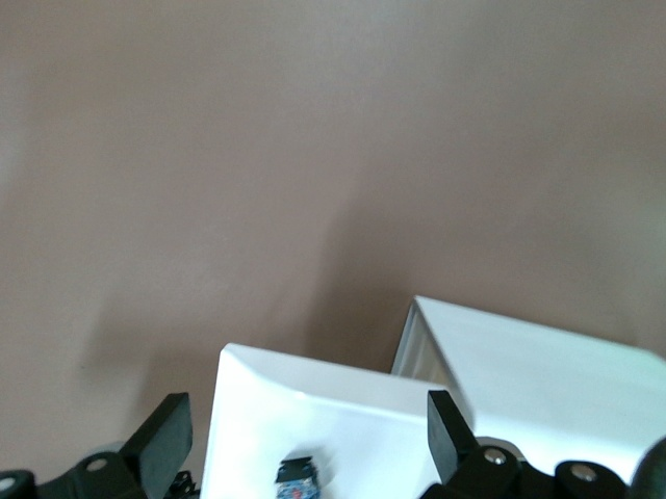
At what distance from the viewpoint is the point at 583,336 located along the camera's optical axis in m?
0.559

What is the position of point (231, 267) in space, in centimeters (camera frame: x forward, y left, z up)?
(55.5, 14.3, -2.3)

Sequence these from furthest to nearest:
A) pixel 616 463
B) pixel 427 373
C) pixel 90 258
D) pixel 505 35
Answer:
pixel 90 258 > pixel 505 35 > pixel 427 373 > pixel 616 463

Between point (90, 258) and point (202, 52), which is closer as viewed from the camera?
point (202, 52)

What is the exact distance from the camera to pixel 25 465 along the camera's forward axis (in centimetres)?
64.1

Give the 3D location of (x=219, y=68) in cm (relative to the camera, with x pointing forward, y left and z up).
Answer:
(49.3, 14.4, 22.6)

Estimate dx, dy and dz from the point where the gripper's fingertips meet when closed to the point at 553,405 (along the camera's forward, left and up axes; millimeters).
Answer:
(180, -198, -74)

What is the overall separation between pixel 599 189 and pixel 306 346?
17.67 inches

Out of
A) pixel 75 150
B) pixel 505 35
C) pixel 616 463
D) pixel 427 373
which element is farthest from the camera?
pixel 75 150

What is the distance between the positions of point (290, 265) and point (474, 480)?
0.470 meters

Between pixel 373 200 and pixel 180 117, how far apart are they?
267 millimetres

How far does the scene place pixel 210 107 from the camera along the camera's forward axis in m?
0.505

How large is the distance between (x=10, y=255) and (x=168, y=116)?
301mm

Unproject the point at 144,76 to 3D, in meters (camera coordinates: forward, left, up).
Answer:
(0.497, 0.238, 0.218)

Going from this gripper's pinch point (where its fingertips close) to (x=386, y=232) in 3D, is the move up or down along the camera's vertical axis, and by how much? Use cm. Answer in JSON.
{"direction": "up", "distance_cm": 8.5}

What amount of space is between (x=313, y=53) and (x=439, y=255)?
11.95 inches

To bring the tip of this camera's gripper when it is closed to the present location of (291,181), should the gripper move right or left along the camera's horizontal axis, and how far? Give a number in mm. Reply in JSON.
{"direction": "left", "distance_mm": 46}

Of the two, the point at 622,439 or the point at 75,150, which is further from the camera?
the point at 75,150

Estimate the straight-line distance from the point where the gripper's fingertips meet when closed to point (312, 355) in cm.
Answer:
43.1

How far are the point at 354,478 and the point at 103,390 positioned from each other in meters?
0.423

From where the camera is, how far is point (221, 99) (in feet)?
1.647

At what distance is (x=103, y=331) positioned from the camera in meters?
0.580

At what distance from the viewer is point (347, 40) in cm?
48.3

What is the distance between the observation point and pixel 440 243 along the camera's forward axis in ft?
1.778

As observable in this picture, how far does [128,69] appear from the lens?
1.623ft

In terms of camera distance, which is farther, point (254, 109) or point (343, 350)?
point (343, 350)

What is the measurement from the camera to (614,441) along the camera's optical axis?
31.2 centimetres
